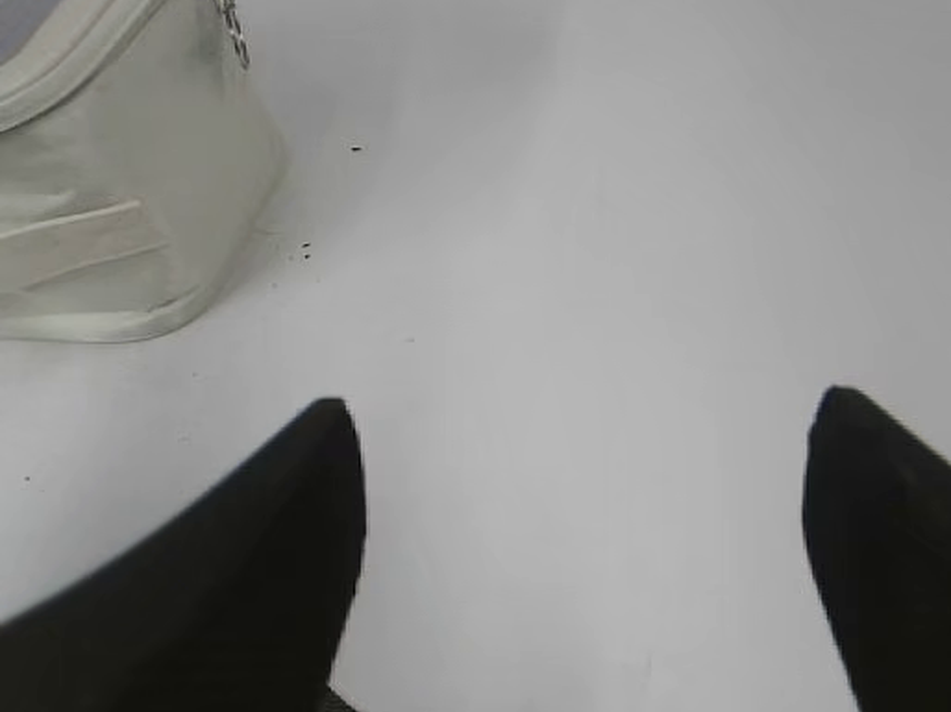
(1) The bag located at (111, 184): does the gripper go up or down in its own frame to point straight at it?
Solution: It's down in the gripper's frame.
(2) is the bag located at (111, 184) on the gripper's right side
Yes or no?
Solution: No
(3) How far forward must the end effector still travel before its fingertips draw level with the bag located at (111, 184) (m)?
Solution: Close to 0.210 m.
